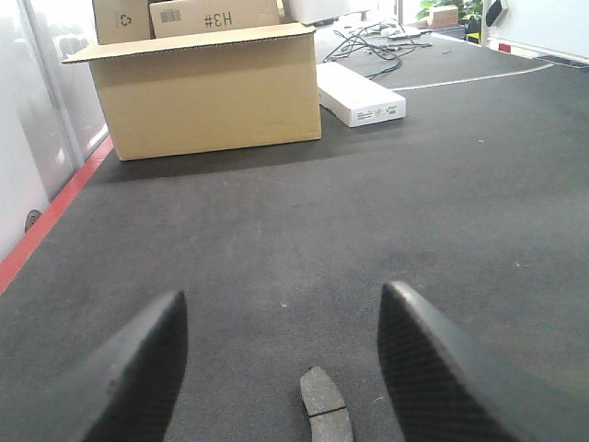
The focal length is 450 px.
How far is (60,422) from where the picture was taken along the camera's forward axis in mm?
64

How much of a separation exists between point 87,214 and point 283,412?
21.73 inches

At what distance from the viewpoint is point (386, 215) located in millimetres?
680

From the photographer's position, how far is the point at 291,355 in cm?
45.1

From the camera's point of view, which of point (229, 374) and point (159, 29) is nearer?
point (229, 374)

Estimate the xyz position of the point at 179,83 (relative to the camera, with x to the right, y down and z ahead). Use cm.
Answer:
(-21.3, -24.4, 93.8)

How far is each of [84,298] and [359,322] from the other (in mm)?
341

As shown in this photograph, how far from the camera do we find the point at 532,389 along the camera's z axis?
0.240 feet

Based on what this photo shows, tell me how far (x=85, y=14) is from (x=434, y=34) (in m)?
1.508

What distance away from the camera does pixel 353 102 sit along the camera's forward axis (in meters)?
1.079

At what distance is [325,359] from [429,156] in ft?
1.762

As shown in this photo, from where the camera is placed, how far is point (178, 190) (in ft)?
2.800

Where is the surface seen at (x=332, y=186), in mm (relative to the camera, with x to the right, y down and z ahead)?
(86, -27, 790)

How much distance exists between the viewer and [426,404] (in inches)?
3.59

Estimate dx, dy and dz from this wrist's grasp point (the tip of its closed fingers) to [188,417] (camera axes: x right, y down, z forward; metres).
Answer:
(-0.083, 0.157, 0.281)

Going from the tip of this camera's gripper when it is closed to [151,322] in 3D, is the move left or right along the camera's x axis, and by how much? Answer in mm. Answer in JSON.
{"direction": "left", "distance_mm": 28}

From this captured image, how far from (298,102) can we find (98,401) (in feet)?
3.072

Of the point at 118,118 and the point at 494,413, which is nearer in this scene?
the point at 494,413

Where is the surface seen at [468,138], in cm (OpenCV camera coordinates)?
(37.2, -12.8, 92.0)

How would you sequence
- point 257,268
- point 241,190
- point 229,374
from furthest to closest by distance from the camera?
point 241,190 → point 257,268 → point 229,374

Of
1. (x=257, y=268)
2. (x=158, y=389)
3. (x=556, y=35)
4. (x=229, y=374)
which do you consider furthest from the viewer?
(x=556, y=35)

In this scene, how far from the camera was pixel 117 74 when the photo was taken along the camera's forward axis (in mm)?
926

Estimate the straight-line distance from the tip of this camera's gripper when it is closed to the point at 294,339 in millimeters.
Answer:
368

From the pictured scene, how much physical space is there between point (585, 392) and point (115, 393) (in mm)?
431

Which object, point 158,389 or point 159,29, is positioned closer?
point 158,389

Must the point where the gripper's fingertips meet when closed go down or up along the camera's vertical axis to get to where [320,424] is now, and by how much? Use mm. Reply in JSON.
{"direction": "down", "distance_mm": 146}

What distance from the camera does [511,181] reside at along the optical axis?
730 mm
